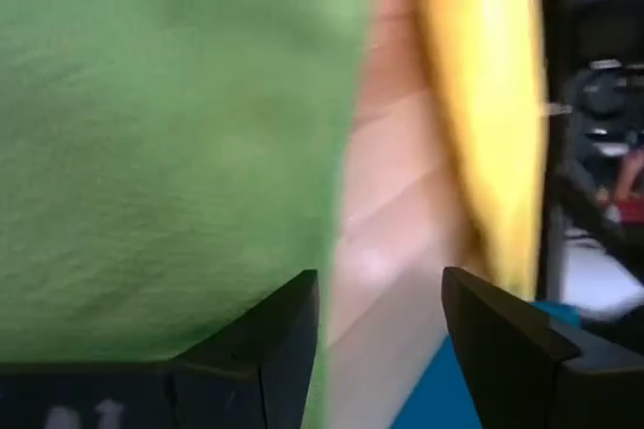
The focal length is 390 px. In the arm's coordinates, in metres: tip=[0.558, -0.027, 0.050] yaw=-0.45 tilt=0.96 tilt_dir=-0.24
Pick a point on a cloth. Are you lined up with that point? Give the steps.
Cloth: pixel (155, 111)
Where the gripper would land, going straight down: (277, 262)
Error right in the picture ~ -0.040 m
Error up in the picture ~ 0.048 m
Picture right, in the arm's axes = (cos(yaw), sin(yaw)) = (cos(-0.45), sin(-0.45)) = (0.900, -0.435)
Picture up, in the arm's axes = (-sin(yaw), cos(yaw)) = (0.435, 0.900)
Move = error right * picture right + error up * picture up = -0.040 * (0.900, -0.435) + 0.048 * (0.435, 0.900) = (-0.015, 0.061) m
Goal = tip + move = (0.558, -0.027) + (-0.015, 0.061) = (0.543, 0.034) m
Length of the move = sqrt((-0.015)**2 + 0.061**2) = 0.063 m
Lined up (within 0.02 m)? 0.063 >= 0.02, so no
